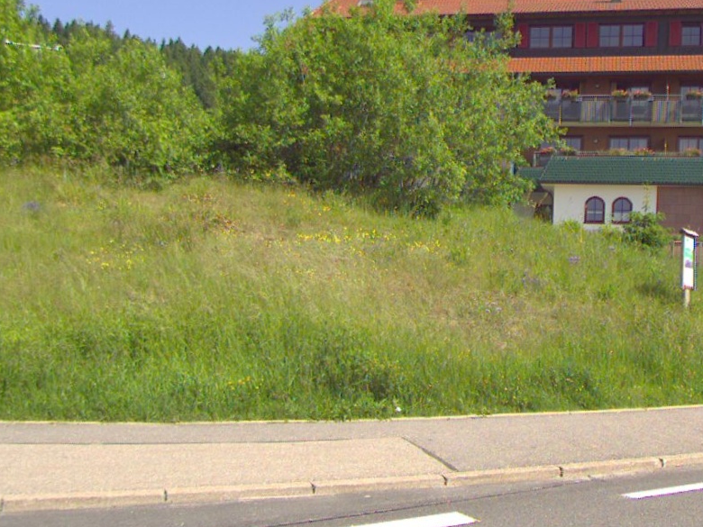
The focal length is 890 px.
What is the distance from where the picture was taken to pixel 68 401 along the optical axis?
26.8ft

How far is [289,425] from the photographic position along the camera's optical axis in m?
7.78

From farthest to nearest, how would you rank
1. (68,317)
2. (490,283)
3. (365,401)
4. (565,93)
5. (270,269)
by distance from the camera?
(565,93)
(490,283)
(270,269)
(68,317)
(365,401)

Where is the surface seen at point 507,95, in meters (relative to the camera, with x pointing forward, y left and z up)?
(19.68, -3.51, 3.58)

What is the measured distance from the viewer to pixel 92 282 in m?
12.3

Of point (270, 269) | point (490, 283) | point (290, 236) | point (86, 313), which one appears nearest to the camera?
point (86, 313)

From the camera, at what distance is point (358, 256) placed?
47.8ft

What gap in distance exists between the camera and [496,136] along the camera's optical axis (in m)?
20.7

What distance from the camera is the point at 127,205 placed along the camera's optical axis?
14717 mm

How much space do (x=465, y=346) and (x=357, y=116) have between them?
9959 mm

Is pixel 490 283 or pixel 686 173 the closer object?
pixel 490 283

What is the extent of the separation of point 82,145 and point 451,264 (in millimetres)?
7770

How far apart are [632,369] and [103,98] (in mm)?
11875

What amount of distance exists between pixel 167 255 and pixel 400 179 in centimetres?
964

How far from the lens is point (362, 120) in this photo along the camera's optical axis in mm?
19332

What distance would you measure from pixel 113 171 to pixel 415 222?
5.91m

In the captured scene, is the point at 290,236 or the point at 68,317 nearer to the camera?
the point at 68,317

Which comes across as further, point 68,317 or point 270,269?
point 270,269

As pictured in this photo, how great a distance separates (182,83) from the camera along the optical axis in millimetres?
19818

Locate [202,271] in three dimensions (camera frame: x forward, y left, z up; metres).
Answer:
(12.63, 2.09, -0.11)

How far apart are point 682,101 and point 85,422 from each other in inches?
1961

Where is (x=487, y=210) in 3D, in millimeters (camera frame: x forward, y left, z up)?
(19568, -3033, 1134)

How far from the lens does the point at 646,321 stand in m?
11.2
